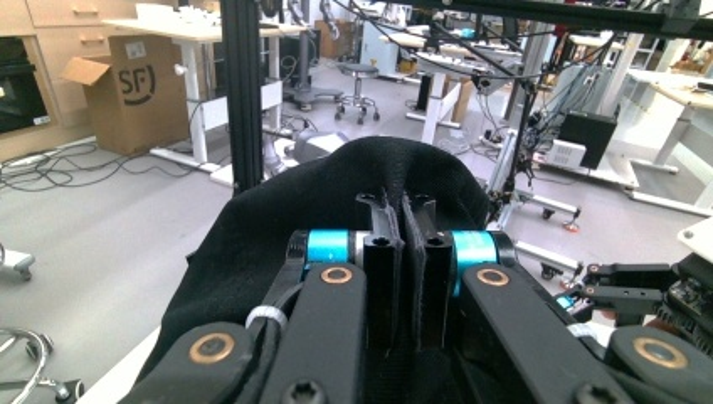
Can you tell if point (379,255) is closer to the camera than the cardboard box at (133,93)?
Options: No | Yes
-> Yes
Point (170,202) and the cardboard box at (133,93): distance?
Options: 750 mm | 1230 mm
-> 750 mm
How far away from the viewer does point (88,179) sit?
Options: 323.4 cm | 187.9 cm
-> 187.9 cm
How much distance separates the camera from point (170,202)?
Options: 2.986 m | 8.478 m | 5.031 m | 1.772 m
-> 1.772 m
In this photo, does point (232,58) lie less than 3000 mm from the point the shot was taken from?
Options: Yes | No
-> Yes
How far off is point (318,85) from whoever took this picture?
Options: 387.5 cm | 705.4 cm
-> 387.5 cm
